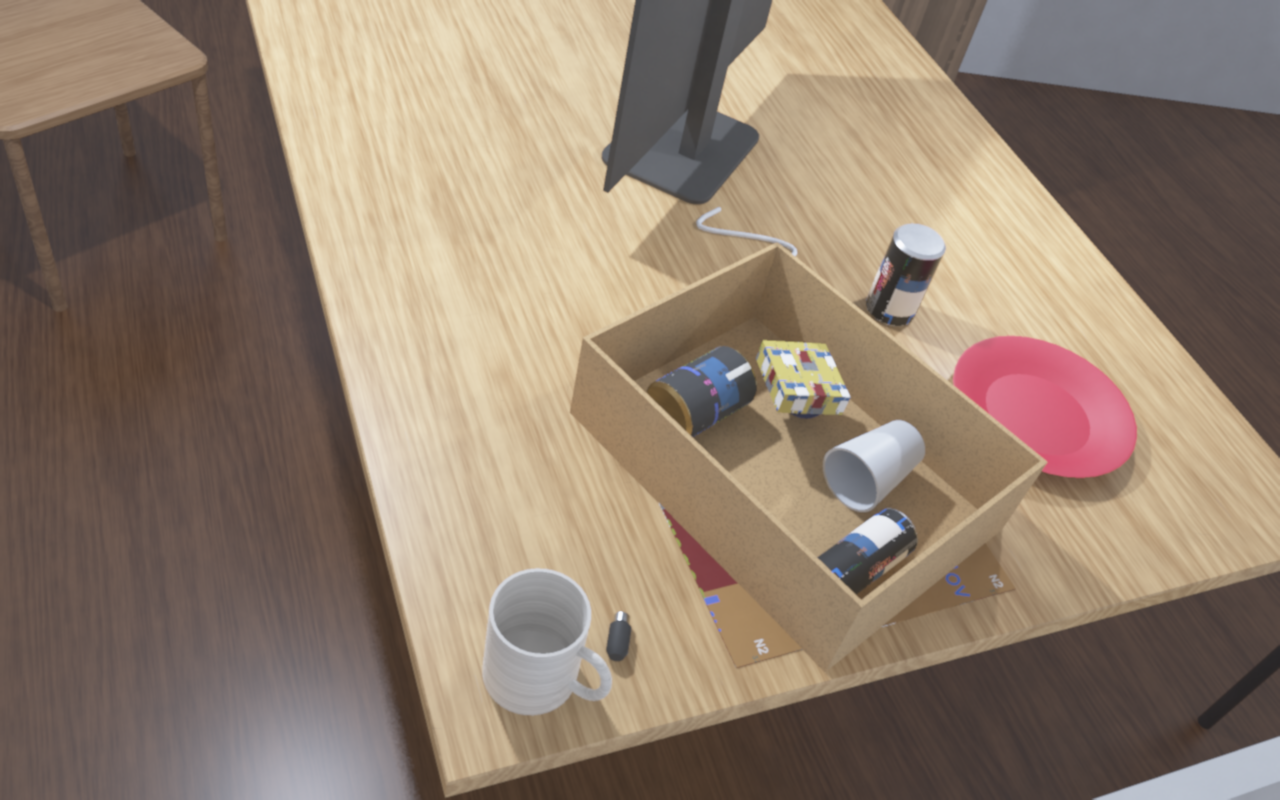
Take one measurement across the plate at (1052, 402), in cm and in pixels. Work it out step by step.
Physical span ≈ 22.5 cm
Opposite edges: (987, 339), (1119, 466)
Span in the image = √((1119 − 987)² + (466 − 339)²) = 183 px
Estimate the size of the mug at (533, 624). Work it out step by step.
Physical span ≈ 12.8 cm
Opposite edges: (521, 571), (554, 708)
Span in the image = √((554 − 521)² + (708 − 571)²) = 141 px
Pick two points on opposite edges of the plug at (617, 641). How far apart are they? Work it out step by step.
Physical span ≈ 4.8 cm
Opposite edges: (615, 660), (622, 611)
Span in the image = √((622 − 615)² + (660 − 611)²) = 49 px
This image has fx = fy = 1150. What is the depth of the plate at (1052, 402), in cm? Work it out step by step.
Depth = focal length × physical span ÷ span in the image = 1150 × 22.5 ÷ 183 = 141.4 cm
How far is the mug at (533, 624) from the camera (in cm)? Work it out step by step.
Depth = focal length × physical span ÷ span in the image = 1150 × 12.8 ÷ 141 = 104.4 cm
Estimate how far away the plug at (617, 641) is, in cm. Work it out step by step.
Depth = focal length × physical span ÷ span in the image = 1150 × 4.8 ÷ 49 = 112.7 cm
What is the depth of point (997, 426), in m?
1.22
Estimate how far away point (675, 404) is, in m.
1.24
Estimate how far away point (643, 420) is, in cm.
118.3
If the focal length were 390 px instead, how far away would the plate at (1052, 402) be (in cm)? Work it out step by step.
Depth = focal length × physical span ÷ span in the image = 390 × 22.5 ÷ 183 = 48.0 cm
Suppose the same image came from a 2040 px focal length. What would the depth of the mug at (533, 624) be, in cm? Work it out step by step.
Depth = focal length × physical span ÷ span in the image = 2040 × 12.8 ÷ 141 = 185.2 cm
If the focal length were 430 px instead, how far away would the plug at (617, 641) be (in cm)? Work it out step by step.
Depth = focal length × physical span ÷ span in the image = 430 × 4.8 ÷ 49 = 42.1 cm
